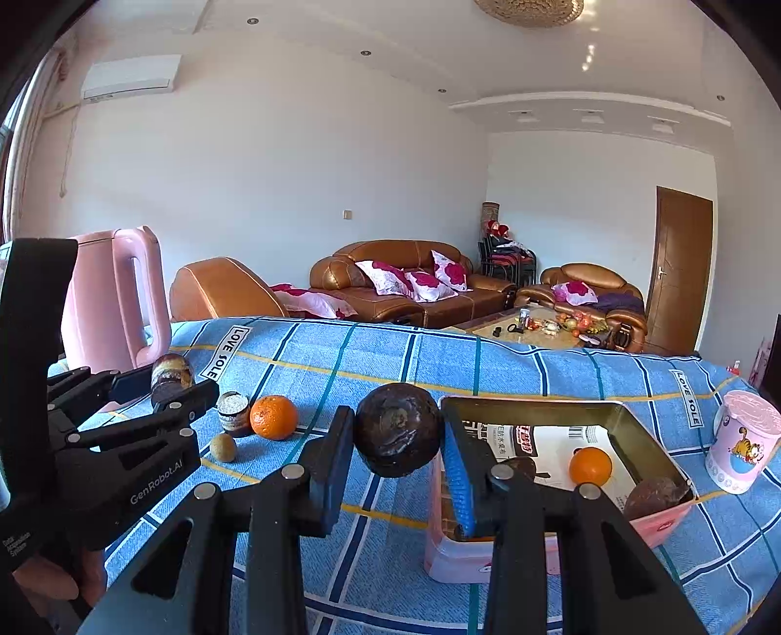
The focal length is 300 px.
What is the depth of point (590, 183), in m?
3.022
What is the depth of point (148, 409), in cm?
25.7
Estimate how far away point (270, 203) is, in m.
2.074
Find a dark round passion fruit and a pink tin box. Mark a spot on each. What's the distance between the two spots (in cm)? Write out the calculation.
Dark round passion fruit: at (400, 424), depth ≈ 10.6 cm
Pink tin box: at (454, 560), depth ≈ 12.1 cm
Difference across the image ≈ 8.9 cm
Depth difference = 12.1 − 10.6 = 1.5 cm
Total distance = √(difference across the image² + depth difference²) = √(8.9² + 1.5²) = 9.0 cm
